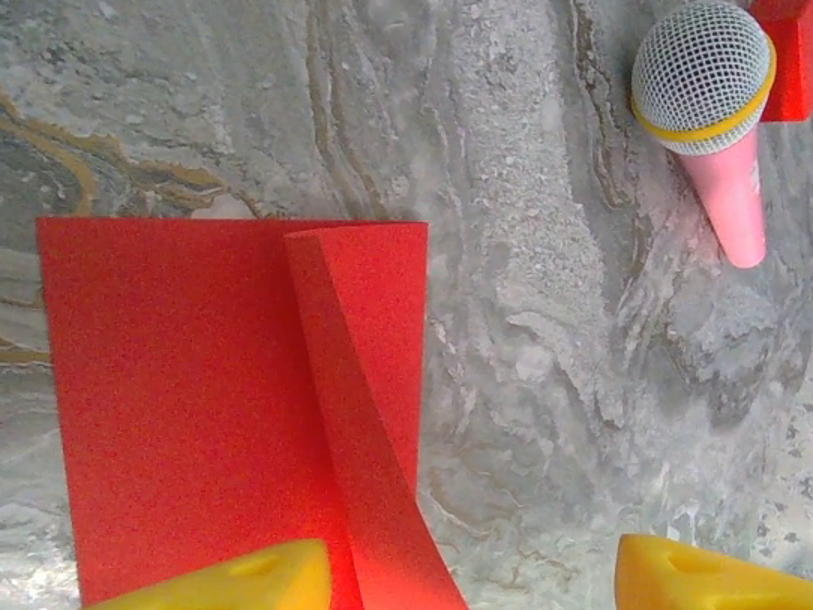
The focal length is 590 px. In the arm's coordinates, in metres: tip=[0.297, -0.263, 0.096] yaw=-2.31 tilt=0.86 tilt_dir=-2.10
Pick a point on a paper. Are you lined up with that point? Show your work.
Paper: pixel (185, 408)
Where the gripper would land if lowered vertically: (233, 432)
Error right in the picture ≈ -0.010 m
Error up in the picture ≈ 0.010 m
Picture right, in the arm's axes = (cos(yaw), sin(yaw)) = (cos(-2.31), sin(-2.31)) = (-0.674, -0.739)
Picture up, in the arm's axes = (-sin(yaw), cos(yaw)) = (0.739, -0.674)
Move = error right × picture right + error up × picture up = -0.010 × (-0.674, -0.739) + 0.010 × (0.739, -0.674) = (0.014, 0.001) m
Goal = tip + move = (0.297, -0.263) + (0.014, 0.001) = (0.311, -0.262) m
Distance to move = √(0.014² + 0.001²) = 0.014 m
Lined up (within 0.02 m)? 0.014 < 0.02, so yes
